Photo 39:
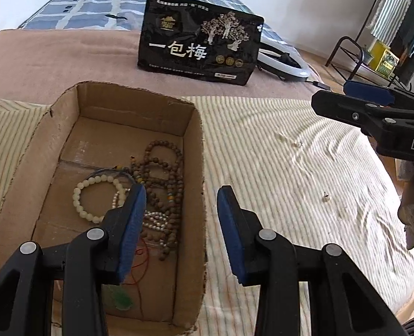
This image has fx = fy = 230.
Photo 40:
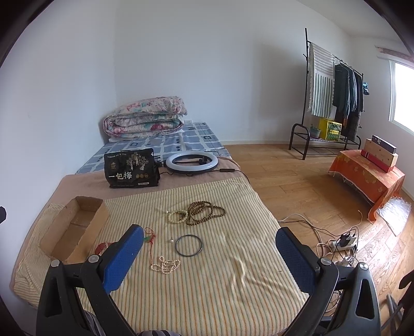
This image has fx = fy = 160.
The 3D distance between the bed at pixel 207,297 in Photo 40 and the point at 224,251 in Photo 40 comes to 13 centimetres.
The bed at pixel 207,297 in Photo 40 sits 27 centimetres from the camera.
